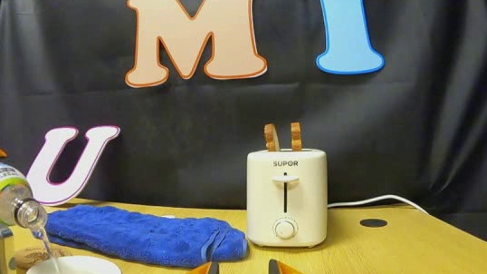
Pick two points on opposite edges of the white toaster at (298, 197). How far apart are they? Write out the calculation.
Physical span ≈ 12.4 cm
Edge pixels: (247, 197), (326, 197)
Apparent span = 326 − 247 = 79 px
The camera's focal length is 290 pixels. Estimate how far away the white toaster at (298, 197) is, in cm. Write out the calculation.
Depth = focal length × physical span / apparent span = 290 × 12.4 / 79 = 45.5 cm
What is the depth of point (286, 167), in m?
0.424
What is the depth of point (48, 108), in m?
0.833
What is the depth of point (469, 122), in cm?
56.6
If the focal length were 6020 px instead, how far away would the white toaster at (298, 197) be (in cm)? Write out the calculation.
Depth = focal length × physical span / apparent span = 6020 × 12.4 / 79 = 944.9 cm
